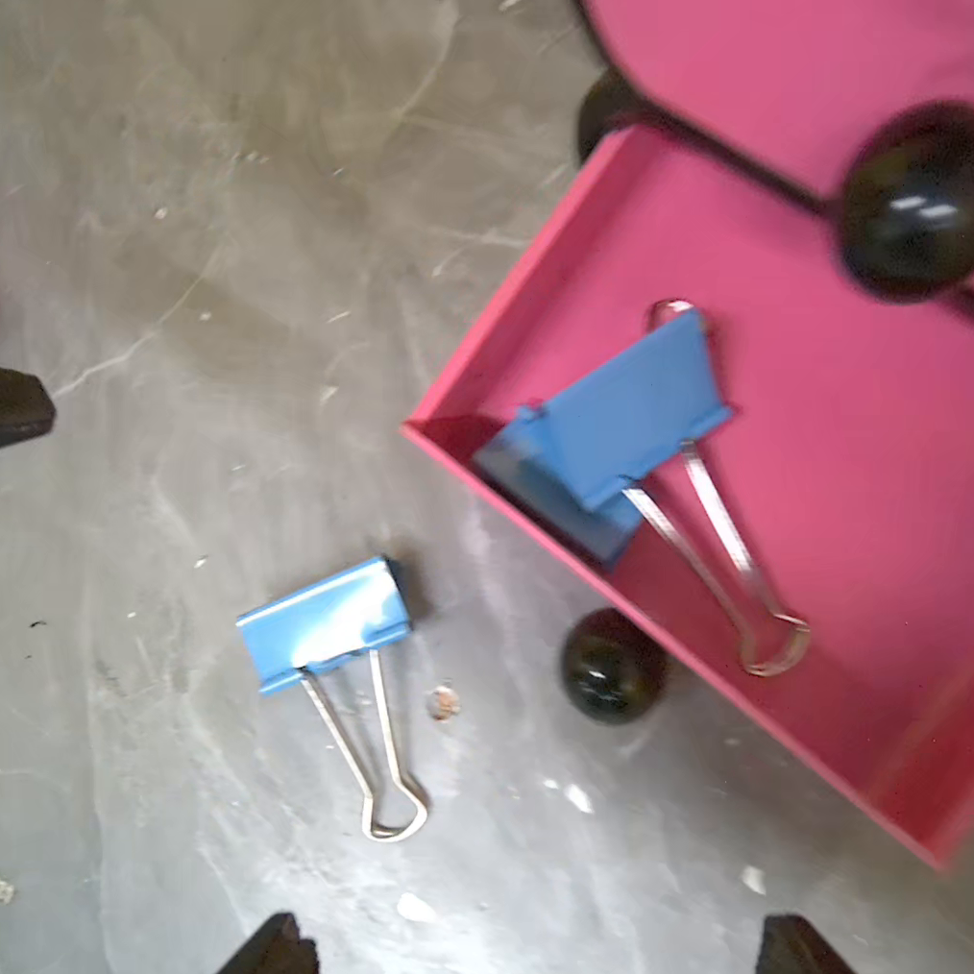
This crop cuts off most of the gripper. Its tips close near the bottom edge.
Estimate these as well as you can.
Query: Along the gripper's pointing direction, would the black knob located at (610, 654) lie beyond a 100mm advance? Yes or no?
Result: No.
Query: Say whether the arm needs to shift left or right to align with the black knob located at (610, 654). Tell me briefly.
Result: Should be right.
